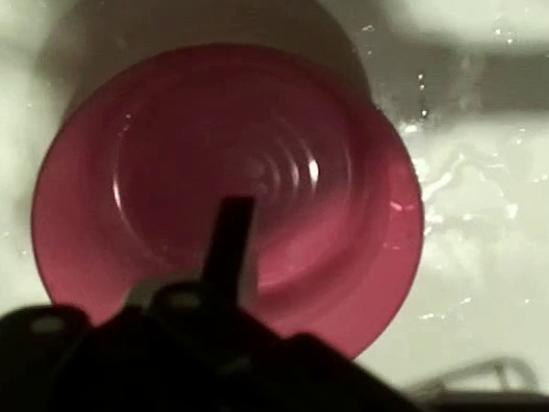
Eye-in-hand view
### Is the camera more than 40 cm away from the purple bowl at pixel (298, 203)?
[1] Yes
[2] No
[2] No

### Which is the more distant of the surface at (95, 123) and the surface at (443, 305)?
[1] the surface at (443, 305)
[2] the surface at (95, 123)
[1] the surface at (443, 305)

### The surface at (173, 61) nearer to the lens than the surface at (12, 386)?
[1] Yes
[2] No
[2] No

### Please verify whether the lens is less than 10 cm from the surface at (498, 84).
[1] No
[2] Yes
[1] No

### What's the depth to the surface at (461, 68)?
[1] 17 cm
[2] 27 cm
[2] 27 cm

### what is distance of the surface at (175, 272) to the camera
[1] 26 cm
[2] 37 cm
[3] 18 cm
[1] 26 cm

